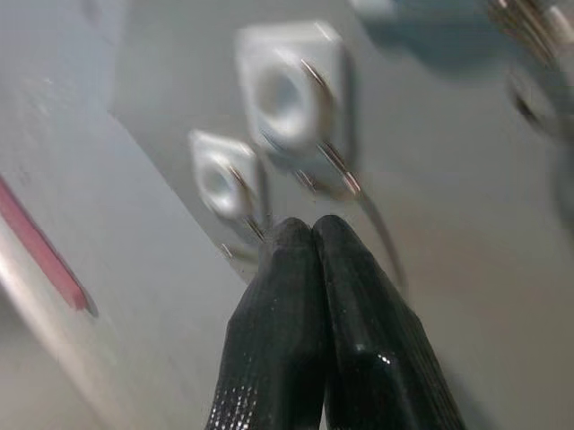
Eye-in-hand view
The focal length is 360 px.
Operator: Are the camera and the surface at (296,307) separated by more than 0.03 m? (Y/N)
Robot: Y
Operator: Tell me the distance between the camera and the surface at (256,111).
Robot: 0.13 m
Operator: Does the surface at (378,57) fall at a range of less than 0.2 m from the camera? (Y/N)
Robot: Y
